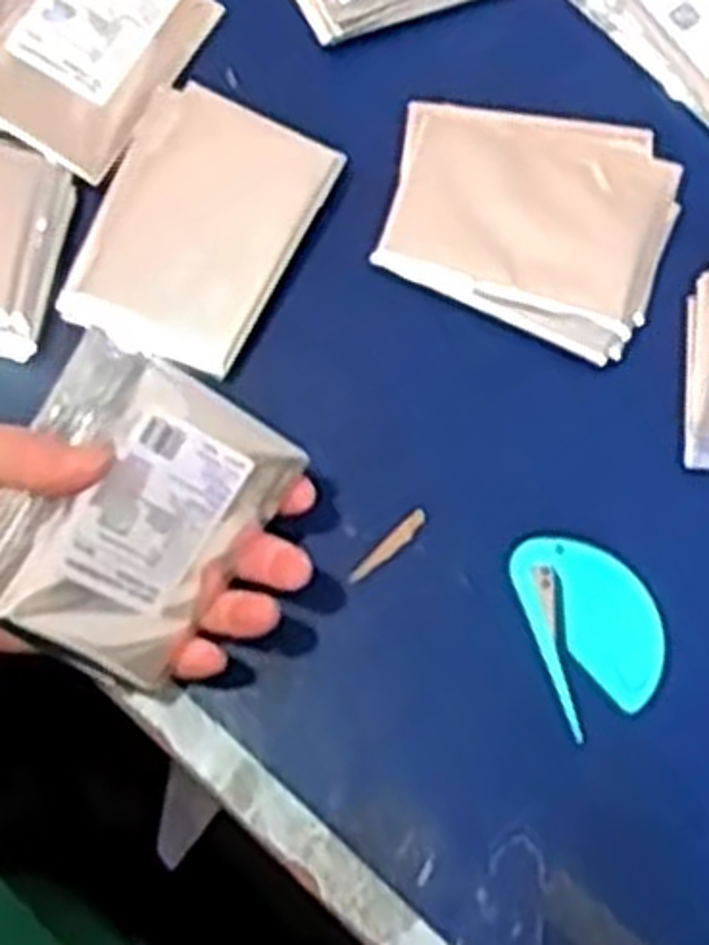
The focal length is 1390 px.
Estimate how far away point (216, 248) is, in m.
0.543
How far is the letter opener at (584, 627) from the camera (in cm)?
52.0
